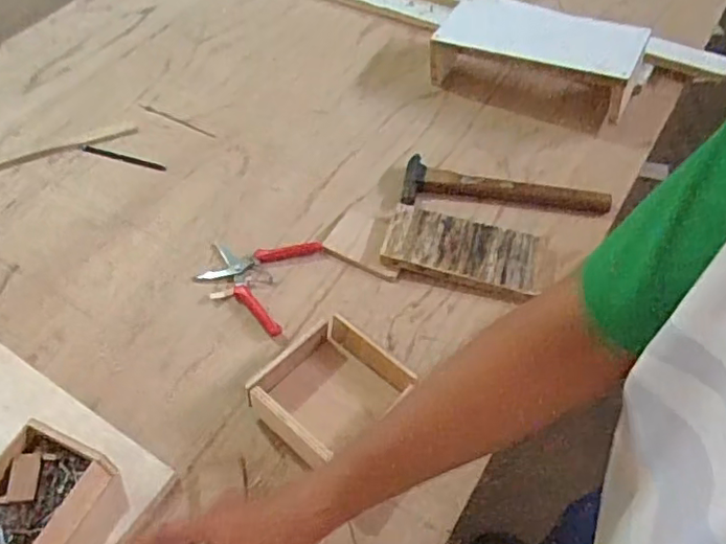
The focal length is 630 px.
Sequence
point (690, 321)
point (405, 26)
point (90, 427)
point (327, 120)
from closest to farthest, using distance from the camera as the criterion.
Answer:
1. point (690, 321)
2. point (90, 427)
3. point (327, 120)
4. point (405, 26)

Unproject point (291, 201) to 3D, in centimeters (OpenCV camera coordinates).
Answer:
(-11.4, -11.2, 99.1)

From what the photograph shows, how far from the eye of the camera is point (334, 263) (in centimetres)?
88.1

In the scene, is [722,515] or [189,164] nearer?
[722,515]

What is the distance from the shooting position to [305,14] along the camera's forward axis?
128.4cm

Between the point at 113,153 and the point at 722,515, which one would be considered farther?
the point at 113,153

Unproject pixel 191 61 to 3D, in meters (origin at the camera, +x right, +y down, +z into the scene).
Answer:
(-0.344, -0.425, 1.259)

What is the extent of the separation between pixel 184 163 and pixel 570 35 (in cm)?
69.3

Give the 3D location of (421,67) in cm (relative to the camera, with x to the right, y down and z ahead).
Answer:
(10.7, -37.5, 114.8)

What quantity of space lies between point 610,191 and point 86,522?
805 millimetres

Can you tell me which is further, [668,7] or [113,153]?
[668,7]

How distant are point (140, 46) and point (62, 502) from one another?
90.2cm

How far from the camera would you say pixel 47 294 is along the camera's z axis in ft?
2.915

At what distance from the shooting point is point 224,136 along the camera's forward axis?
1.063m

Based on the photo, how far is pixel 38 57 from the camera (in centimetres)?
128.8

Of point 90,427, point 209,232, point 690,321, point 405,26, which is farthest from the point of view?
point 405,26

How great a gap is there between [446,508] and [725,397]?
44.6cm

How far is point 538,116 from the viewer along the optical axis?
3.357ft

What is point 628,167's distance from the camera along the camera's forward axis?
949 mm

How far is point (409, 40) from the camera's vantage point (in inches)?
47.56

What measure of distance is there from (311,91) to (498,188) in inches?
15.57

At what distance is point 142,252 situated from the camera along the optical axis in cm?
93.6

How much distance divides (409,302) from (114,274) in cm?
42.9
